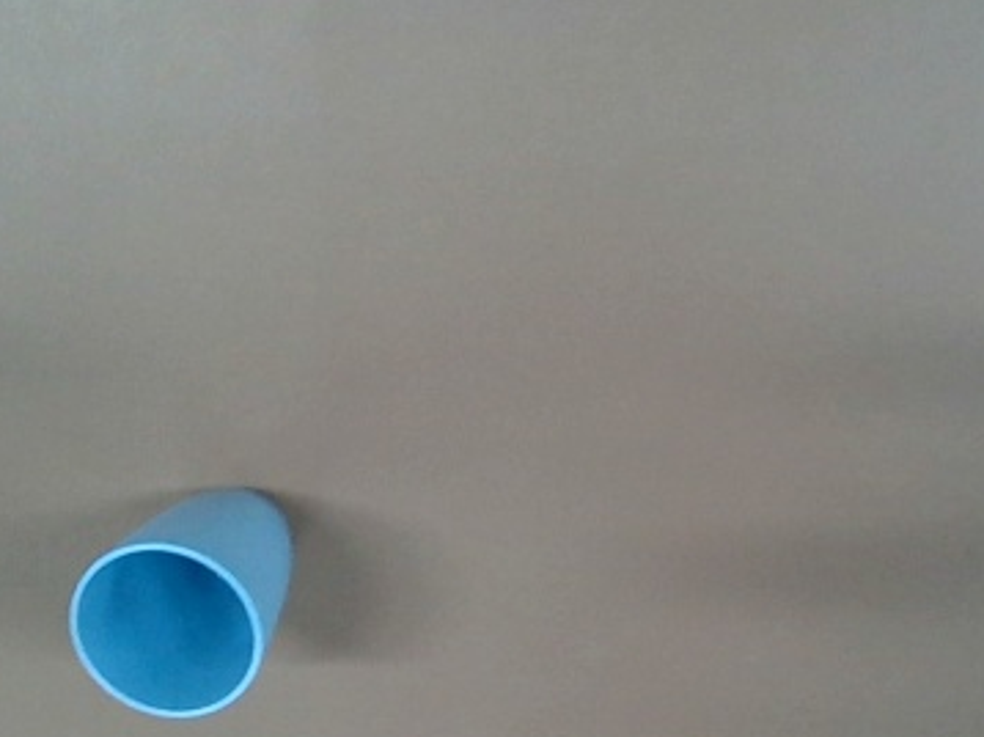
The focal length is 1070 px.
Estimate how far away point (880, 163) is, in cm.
45.5
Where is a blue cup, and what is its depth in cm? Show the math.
Pixel: (174, 611)
Endpoints: (99, 681), (289, 535)
Size in pixels = sqrt((289 - 99)^2 + (681 - 535)^2) = 240 px
Real size: about 10.6 cm
Distance = focal length * real size / size in pixels = 1070 * 10.6 / 240 = 47.3 cm
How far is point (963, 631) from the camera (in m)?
0.530
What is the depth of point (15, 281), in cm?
48.4
